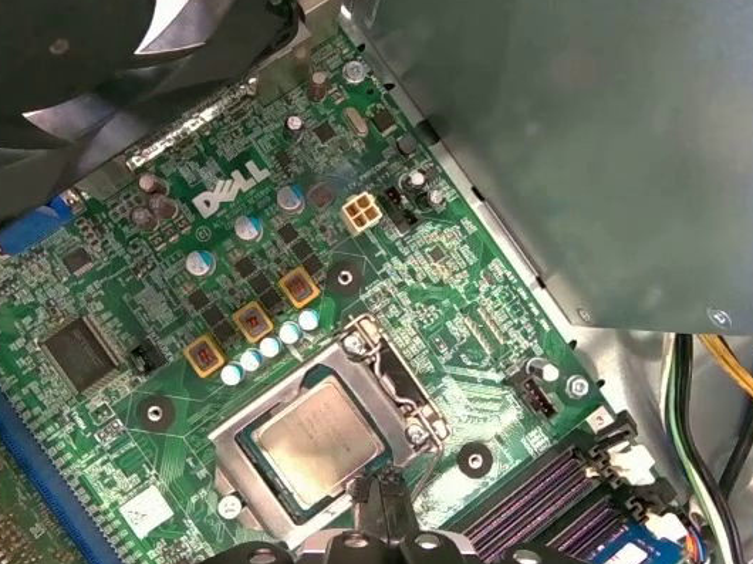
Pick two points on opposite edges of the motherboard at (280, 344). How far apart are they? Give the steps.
Actual size ≈ 16.3 cm
Endpoints: (42, 494), (479, 220)
Size in the image = √((479 - 42)² + (494 - 220)²) = 516 px
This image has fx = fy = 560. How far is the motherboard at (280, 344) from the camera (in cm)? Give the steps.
Depth = focal length · actual size / size in the image = 560 · 16.3 / 516 = 17.7 cm
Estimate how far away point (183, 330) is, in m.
0.183
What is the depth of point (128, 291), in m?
0.182
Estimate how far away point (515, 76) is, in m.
0.141
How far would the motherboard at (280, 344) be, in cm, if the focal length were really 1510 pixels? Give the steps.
Depth = focal length · actual size / size in the image = 1510 · 16.3 / 516 = 47.7 cm
